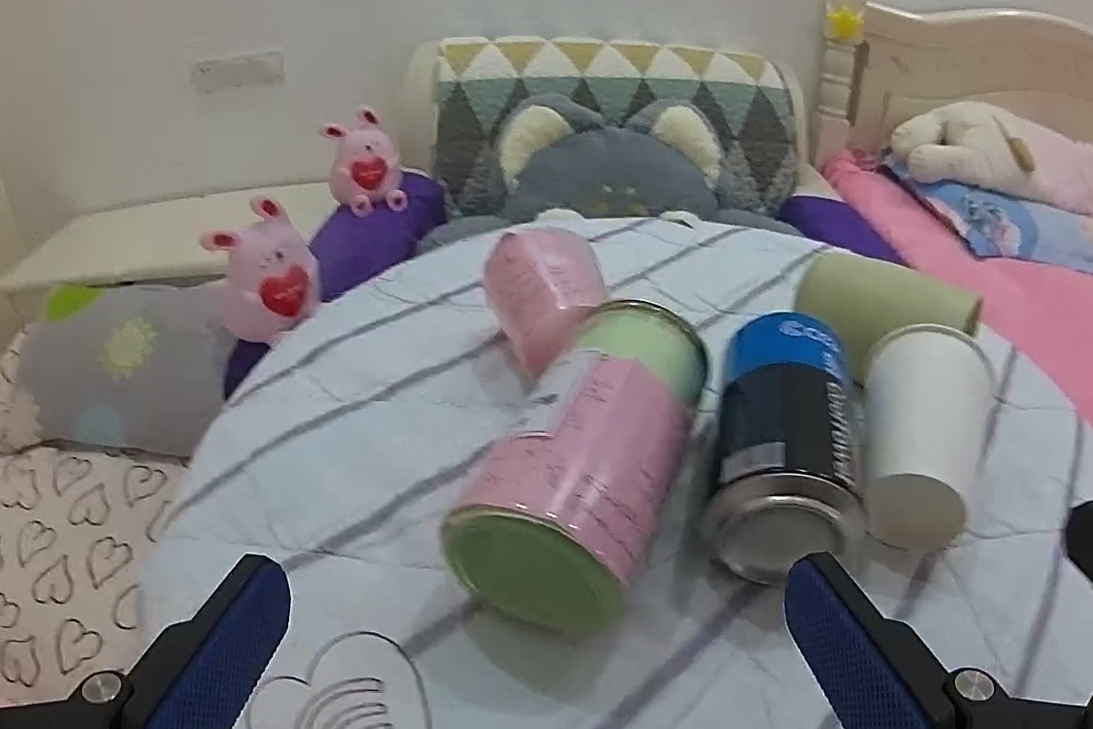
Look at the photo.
Input: Would the pink can @ (579, 460) need a longer hook than the small pink cup @ (542, 290) to pull it in to the camera?
Output: No
Input: Scanning the photo bottom row first and moving up, which gets encountered later, the small pink cup @ (542, 290) or the pink can @ (579, 460)?
Output: The small pink cup
